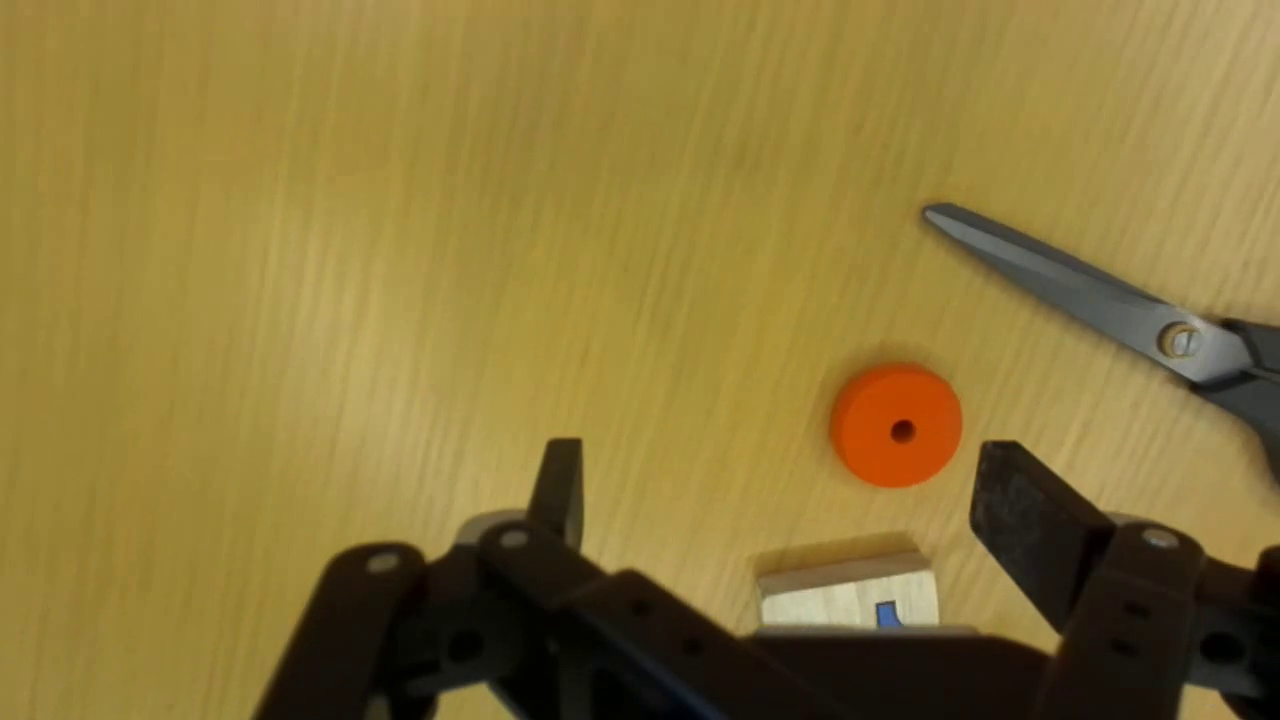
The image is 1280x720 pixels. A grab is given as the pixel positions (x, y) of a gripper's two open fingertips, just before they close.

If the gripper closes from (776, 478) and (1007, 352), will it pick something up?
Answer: Yes

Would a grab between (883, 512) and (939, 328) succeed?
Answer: Yes

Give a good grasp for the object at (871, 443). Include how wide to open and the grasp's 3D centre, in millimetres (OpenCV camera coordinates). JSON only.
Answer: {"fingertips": [[814, 482], [971, 354]], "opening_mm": 59, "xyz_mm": [73, 17, 217]}

